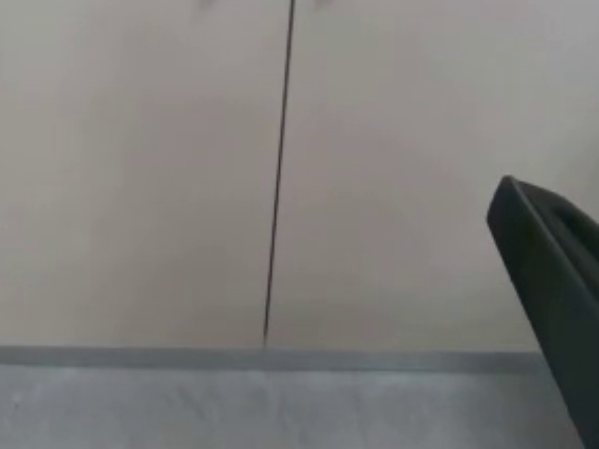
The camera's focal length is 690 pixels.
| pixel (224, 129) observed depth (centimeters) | 49 |
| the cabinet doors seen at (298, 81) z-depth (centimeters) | 47 |
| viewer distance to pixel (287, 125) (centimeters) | 50 |
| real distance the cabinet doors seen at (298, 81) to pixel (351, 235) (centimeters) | 16 |
